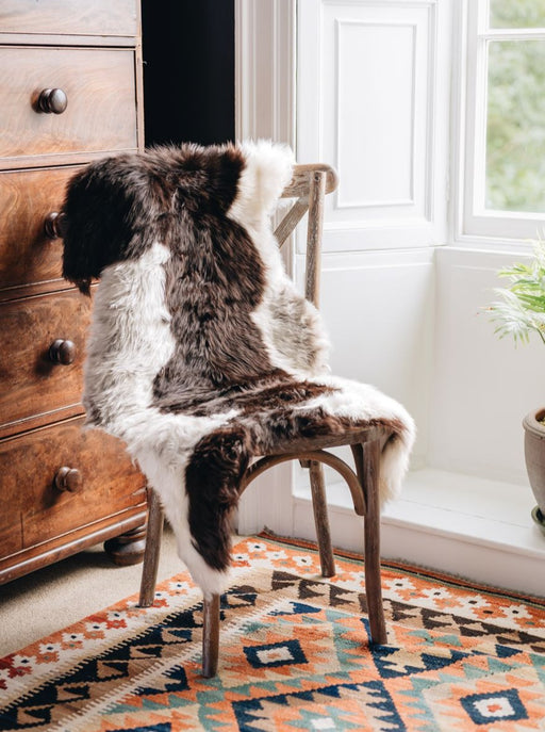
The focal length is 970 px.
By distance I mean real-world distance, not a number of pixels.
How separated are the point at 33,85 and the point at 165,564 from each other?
1.24m

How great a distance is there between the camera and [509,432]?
289 centimetres

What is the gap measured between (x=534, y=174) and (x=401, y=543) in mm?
1159

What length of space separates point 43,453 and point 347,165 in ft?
3.90

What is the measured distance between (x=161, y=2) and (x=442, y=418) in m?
1.49

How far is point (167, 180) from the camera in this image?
212cm

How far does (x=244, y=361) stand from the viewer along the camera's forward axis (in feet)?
7.04

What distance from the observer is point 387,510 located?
264 centimetres

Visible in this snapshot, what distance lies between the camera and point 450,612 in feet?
7.45

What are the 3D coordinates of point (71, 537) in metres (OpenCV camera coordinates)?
(-0.48, 0.41, 2.34)

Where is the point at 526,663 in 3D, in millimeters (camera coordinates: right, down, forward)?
(531, 621, 2031)

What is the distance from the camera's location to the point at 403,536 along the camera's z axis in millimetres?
2566

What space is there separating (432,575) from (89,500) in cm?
88

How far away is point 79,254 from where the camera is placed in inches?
80.9

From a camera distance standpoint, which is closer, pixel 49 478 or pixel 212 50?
pixel 49 478

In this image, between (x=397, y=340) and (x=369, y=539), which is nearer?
(x=369, y=539)

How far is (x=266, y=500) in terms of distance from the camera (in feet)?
9.13

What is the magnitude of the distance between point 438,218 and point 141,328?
1.23 metres

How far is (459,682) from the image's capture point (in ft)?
6.40

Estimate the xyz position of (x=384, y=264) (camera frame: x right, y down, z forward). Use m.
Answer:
(0.33, -0.30, 2.85)

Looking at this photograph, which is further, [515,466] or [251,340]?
[515,466]
